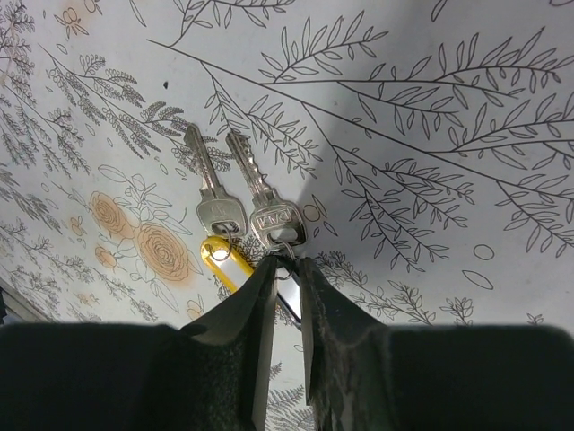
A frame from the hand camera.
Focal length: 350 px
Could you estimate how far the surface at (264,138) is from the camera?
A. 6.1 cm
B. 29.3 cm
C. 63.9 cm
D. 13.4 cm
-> D
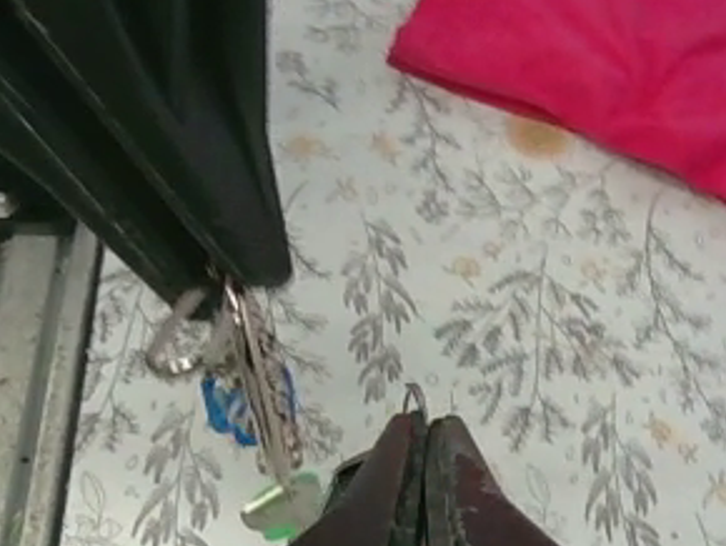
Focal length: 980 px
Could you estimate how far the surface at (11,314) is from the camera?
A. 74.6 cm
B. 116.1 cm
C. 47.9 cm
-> C
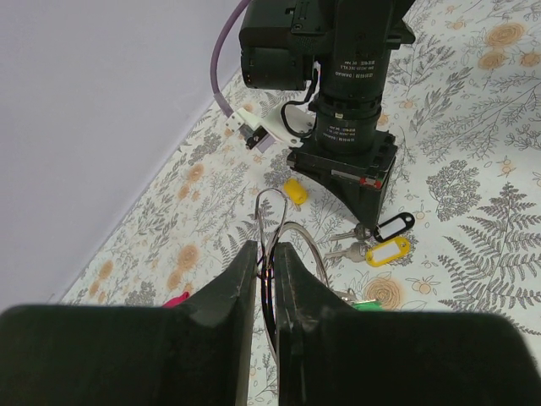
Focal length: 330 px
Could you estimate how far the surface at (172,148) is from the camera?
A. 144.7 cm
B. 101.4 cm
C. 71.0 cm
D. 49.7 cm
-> C
